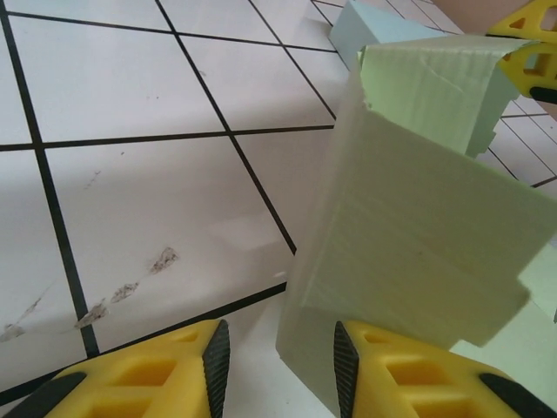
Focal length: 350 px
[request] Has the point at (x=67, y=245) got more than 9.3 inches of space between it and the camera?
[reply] No.
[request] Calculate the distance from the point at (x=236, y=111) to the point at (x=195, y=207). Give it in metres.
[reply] 0.086 metres.
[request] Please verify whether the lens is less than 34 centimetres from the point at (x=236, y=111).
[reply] Yes.
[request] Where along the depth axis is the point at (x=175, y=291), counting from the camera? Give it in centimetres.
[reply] 14.3 centimetres.
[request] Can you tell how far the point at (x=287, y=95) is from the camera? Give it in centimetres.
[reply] 26.3 centimetres.
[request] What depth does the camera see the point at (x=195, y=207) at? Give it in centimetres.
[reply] 17.1 centimetres.
